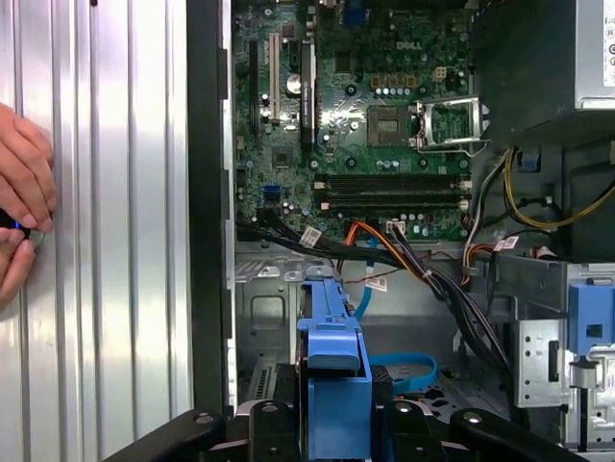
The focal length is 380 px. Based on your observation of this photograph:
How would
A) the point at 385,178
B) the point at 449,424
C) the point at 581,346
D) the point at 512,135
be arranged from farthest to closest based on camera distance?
the point at 385,178 > the point at 512,135 > the point at 581,346 > the point at 449,424

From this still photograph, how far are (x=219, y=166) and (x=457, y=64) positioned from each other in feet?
0.98

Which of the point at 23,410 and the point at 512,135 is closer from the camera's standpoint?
the point at 512,135

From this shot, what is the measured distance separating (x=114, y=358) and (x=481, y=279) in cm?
39.4

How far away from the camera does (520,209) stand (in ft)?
1.35

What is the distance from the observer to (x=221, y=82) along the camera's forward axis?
240 millimetres

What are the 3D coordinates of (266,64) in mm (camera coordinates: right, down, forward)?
(-40, -175, 388)

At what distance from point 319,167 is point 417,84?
135 millimetres

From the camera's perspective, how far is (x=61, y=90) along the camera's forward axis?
0.41 m

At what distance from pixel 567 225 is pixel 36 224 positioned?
55.2cm

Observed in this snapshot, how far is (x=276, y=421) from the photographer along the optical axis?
0.10 m

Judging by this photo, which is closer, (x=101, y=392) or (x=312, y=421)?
(x=312, y=421)

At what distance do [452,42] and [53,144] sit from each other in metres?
0.44

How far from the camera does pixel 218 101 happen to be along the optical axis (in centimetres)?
23.8

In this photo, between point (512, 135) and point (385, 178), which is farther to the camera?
point (385, 178)

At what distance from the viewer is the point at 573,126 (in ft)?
1.00

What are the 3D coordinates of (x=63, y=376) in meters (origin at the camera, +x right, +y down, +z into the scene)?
(-0.266, 0.154, 0.413)

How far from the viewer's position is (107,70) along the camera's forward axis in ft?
1.33

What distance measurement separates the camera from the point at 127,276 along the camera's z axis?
0.41m

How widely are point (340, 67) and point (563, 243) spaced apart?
303 mm

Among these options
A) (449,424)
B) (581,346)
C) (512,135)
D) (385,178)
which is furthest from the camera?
(385,178)

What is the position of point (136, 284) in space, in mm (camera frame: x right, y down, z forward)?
(-184, 52, 413)

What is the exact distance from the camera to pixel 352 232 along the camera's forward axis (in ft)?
1.19
